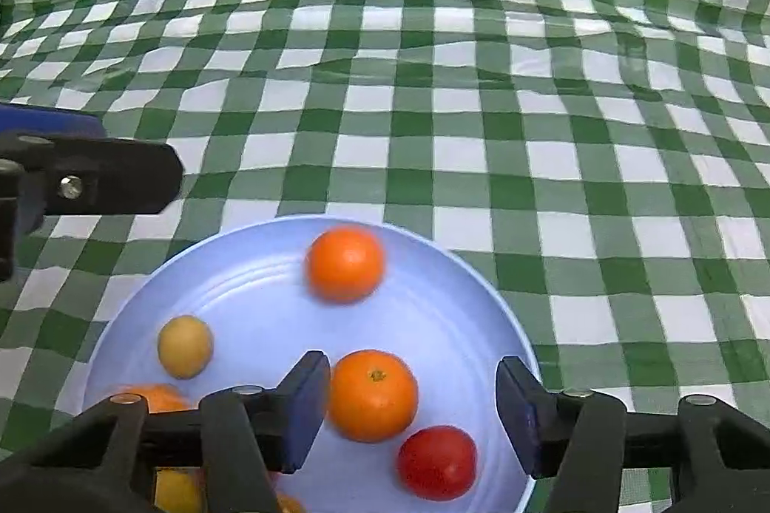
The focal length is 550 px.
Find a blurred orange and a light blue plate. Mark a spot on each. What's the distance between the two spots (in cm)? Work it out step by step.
Blurred orange: at (345, 264), depth ≈ 25.4 cm
Light blue plate: at (463, 303), depth ≈ 25.8 cm
Gap in the image plane ≈ 5.8 cm
Depth gap = 25.8 - 25.4 = 0.4 cm
Distance = √(gap in the image plane² + depth gap²) = √(5.8² + 0.4²) = 5.8 cm
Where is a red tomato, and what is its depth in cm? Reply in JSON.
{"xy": [437, 462], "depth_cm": 19.8}
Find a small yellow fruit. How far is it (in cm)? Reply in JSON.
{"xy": [185, 347], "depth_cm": 23.1}
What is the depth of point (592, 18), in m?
0.470
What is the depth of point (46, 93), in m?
0.380
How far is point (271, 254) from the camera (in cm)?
27.6
